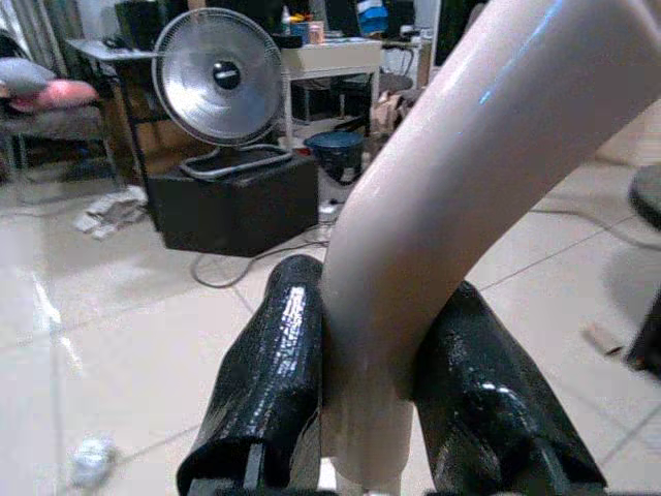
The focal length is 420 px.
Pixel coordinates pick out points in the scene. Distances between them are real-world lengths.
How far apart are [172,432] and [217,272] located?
2.010 ft

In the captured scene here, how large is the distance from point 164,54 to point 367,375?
146.4cm

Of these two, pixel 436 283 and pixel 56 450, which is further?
pixel 56 450

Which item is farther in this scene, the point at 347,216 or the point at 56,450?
the point at 56,450

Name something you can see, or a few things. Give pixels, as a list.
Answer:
- cream dustpan handle (454, 196)

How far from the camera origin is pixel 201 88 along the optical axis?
135.3 cm

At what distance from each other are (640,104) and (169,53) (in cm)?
145.1

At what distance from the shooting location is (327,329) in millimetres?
73

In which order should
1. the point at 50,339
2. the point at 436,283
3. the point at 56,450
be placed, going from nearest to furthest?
the point at 436,283
the point at 56,450
the point at 50,339

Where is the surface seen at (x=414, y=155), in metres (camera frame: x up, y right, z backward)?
(0.013, 0.013, -0.062)

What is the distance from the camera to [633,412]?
90.6 centimetres

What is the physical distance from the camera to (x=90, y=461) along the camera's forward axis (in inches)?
31.31

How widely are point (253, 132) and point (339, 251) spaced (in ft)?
4.746

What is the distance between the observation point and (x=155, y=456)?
85.7 cm

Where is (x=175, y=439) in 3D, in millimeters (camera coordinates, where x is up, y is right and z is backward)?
(-415, -328, -886)

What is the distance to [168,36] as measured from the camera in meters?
1.294

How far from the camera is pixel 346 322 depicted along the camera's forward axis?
70 mm

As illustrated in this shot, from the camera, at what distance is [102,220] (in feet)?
5.642
